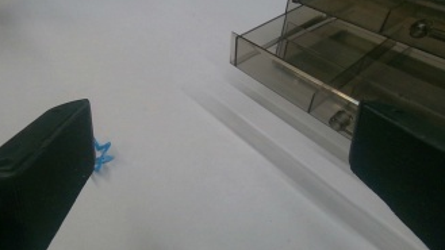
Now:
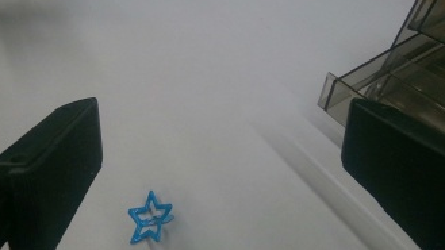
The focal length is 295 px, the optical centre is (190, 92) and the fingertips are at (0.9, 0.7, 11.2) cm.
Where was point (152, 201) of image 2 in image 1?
[94, 147]
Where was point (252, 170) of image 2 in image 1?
[181, 120]
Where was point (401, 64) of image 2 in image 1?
[296, 32]
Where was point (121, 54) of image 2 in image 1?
[69, 48]
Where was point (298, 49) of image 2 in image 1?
[223, 35]
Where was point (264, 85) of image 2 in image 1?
[193, 61]
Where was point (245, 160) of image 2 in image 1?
[175, 113]
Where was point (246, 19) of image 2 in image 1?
[181, 15]
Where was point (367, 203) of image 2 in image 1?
[272, 134]
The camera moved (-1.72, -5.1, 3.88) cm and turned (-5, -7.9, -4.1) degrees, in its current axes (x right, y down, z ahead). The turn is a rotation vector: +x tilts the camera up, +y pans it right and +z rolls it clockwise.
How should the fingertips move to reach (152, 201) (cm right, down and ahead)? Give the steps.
Same point in image 1: (94, 147)
Lens distortion: small
With the camera's turn undone = (94, 147) rotated by (5, 7.9, 4.1) degrees = (136, 114)
Shift in y = 114 - 201 = -87 px
Pixels from centre = 114 - 92 = 22 px
Depth = (focal length · move down - pixels from centre · move ahead) / shift = (295 · (-5.1) - 22 · 3.88) / (-87) = (-1504.5 - 85.36) / (-87) = -1589.86 / (-87) = 18.3 cm
Right of the camera = (x - centre x) · depth / focal length = (152 - 190) · 18.3 / 295 = -2.4 cm
Down from the camera = (y - centre y) · depth / focal length = (201 - 92) · 18.3 / 295 = 6.8 cm
From the fingertips = (right, down, depth) - fingertips = (-2.4, 6.8, 18.3) - (0.9, 0.7, 11.2) = (-3.3, 6.1, 7.1) cm
Between the fingers? no
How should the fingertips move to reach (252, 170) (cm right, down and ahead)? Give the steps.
Same point in image 1: (181, 120)
Lens distortion: small
With the camera's turn undone = (181, 120) rotated by (5, 7.9, 4.1) degrees = (221, 95)
Shift in y = 95 - 170 = -75 px
Pixels from centre = 95 - 92 = 3 px
Depth = (focal length · move down - pixels from centre · move ahead) / shift = (295 · (-5.1) - 3 · 3.88) / (-75) = (-1504.5 - 11.64) / (-75) = -1516.14 / (-75) = 20.2 cm
Right of the camera = (x - centre x) · depth / focal length = (252 - 190) · 20.2 / 295 = 4.2 cm
Down from the camera = (y - centre y) · depth / focal length = (170 - 92) · 20.2 / 295 = 5.3 cm
From the fingertips = (right, down, depth) - fingertips = (4.2, 5.3, 20.2) - (0.9, 0.7, 11.2) = (3.3, 4.6, 9.0) cm
Between the fingers? no
